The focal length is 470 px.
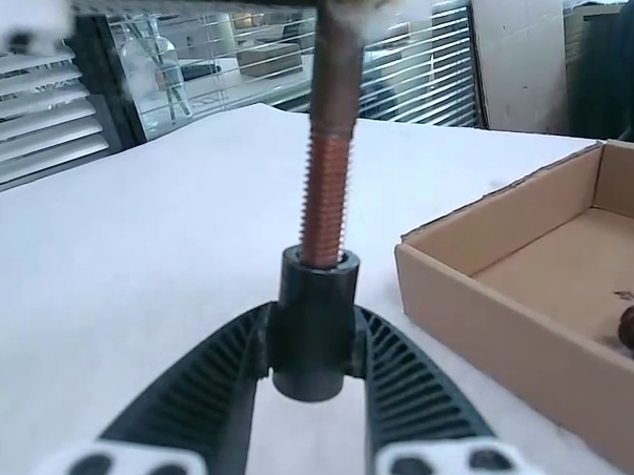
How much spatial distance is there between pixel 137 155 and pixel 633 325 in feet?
1.614

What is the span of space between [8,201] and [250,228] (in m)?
0.285

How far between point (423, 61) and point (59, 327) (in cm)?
95.0

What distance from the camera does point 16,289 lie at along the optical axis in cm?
30.5

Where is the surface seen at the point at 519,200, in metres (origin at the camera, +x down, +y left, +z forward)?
(-0.021, -0.112, 0.261)

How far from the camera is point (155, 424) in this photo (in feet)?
0.274

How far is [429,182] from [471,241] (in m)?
0.113

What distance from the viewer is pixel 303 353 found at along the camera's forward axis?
0.112 m

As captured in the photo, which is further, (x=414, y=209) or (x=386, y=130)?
(x=386, y=130)

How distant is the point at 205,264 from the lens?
0.293m

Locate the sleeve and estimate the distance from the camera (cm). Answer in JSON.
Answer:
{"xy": [315, 326], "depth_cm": 10.9}

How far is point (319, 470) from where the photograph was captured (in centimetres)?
16.2

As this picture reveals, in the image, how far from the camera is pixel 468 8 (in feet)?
3.436

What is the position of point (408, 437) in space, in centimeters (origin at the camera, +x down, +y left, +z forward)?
(3.5, -1.6, 8.3)

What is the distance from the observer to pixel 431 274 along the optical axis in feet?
0.610

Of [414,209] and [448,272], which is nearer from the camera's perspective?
[448,272]

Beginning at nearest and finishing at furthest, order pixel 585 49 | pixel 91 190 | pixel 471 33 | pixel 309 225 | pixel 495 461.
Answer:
pixel 495 461 → pixel 309 225 → pixel 91 190 → pixel 471 33 → pixel 585 49

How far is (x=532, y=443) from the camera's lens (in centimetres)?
15.8
